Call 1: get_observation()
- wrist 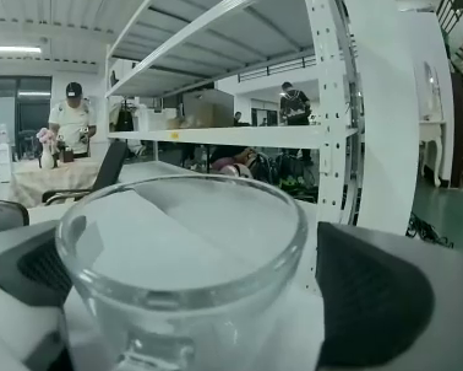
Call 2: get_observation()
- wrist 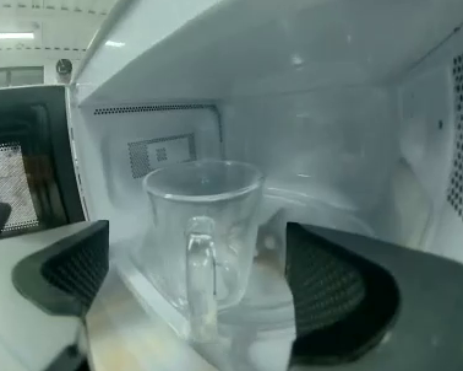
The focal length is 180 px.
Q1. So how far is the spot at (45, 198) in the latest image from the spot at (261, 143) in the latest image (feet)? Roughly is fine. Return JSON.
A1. {"estimate_ft": 1}

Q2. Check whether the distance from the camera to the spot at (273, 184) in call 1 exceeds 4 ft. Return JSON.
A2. {"estimate": true}

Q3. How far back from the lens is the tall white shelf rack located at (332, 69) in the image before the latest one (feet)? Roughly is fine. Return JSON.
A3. {"estimate_ft": 1}

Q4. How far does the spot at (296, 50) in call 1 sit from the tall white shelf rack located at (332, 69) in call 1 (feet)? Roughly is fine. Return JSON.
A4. {"estimate_ft": 2}

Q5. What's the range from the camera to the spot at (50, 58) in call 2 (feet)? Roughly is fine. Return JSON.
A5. {"estimate_ft": 8}

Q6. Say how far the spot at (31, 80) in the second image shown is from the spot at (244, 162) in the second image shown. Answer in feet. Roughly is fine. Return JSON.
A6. {"estimate_ft": 18}

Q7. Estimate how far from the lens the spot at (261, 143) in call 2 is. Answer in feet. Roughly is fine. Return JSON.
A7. {"estimate_ft": 1}

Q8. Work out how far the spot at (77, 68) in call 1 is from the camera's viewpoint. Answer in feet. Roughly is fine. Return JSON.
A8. {"estimate_ft": 10}

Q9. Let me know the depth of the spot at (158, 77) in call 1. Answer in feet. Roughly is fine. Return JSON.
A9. {"estimate_ft": 4}

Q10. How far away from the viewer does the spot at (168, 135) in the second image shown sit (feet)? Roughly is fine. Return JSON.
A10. {"estimate_ft": 1}

